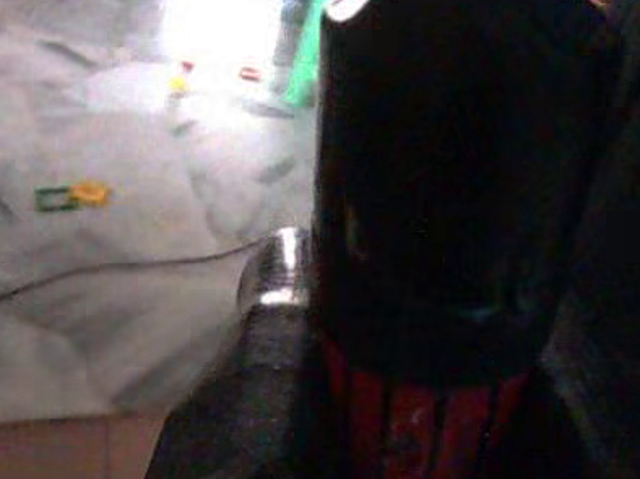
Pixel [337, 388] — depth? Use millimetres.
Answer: 67 millimetres
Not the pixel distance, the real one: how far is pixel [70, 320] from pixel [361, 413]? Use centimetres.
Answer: 112.7 centimetres
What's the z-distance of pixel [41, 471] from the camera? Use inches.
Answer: 35.3 inches
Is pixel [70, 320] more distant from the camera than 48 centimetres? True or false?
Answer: true
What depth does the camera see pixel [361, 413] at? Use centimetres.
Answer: 6.7 centimetres
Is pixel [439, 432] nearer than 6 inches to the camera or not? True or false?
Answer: true
